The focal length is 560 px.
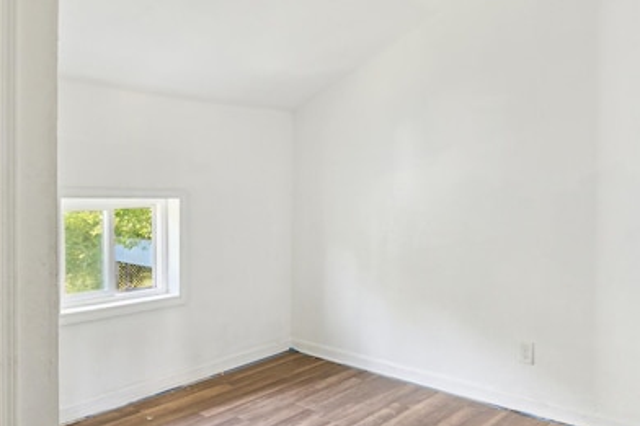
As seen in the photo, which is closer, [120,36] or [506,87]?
[120,36]

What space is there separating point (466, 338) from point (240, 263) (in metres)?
1.48

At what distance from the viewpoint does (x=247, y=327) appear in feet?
12.4

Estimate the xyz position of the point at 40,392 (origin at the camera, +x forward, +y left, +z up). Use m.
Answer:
(1.82, 0.94, -0.60)

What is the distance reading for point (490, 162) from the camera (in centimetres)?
319

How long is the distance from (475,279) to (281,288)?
1.41 metres

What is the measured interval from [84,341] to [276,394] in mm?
1123

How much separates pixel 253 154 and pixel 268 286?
0.94m

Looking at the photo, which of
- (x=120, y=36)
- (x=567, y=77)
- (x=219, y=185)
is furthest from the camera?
(x=219, y=185)

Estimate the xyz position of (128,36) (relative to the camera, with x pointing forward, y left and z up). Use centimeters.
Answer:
(251, 90, 83)

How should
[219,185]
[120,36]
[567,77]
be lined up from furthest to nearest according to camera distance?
[219,185] → [567,77] → [120,36]

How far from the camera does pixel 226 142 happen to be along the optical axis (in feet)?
11.7

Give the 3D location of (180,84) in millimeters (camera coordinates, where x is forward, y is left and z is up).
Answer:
(3101, 801, 739)

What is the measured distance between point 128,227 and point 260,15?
142cm

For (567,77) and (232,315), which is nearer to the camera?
(567,77)

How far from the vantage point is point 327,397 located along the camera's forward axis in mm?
3226

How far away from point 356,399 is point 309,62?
1.99m

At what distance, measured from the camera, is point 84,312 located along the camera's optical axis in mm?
2792

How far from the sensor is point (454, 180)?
3.32 meters

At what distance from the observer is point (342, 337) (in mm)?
3849

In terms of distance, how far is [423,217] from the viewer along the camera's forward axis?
11.3ft

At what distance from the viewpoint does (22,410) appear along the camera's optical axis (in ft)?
5.82

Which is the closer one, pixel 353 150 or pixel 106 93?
pixel 106 93
